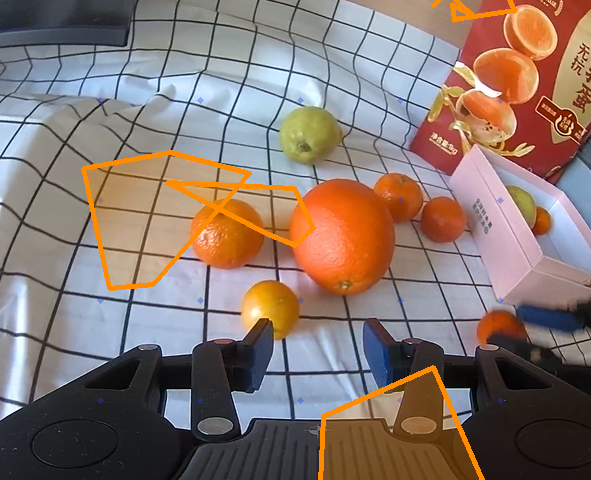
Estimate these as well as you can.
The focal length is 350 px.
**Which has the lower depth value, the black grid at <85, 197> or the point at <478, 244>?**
black grid at <85, 197>

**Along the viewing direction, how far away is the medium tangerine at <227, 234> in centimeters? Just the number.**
20.6

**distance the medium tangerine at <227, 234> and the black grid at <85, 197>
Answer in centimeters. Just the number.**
12.6

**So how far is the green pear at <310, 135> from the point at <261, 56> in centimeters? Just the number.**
12.5

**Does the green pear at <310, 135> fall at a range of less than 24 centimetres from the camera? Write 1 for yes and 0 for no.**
0

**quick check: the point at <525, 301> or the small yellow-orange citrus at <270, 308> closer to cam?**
small yellow-orange citrus at <270, 308>

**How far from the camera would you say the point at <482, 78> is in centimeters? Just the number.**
35.3

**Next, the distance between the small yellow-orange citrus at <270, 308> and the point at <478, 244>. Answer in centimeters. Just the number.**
25.8

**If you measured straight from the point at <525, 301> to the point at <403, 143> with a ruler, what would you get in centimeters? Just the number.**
26.9

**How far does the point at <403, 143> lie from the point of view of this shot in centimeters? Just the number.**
45.0

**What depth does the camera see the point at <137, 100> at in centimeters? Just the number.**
31.2

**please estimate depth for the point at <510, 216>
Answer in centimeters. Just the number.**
29.1

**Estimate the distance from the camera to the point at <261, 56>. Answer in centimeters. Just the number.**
34.2

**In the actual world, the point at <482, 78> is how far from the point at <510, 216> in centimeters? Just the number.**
19.3

